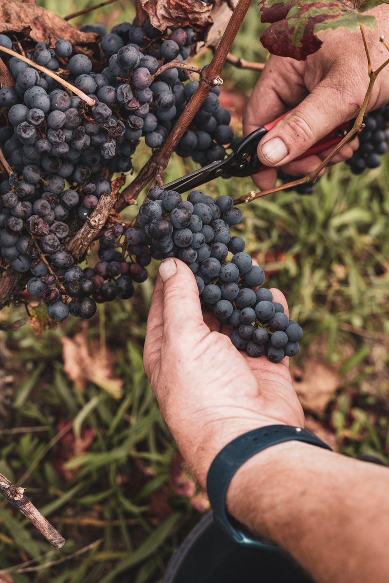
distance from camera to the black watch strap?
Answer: 262 millimeters.
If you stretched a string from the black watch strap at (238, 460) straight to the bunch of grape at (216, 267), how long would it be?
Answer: 115 millimeters.
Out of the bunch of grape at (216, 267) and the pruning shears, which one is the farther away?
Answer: The pruning shears.
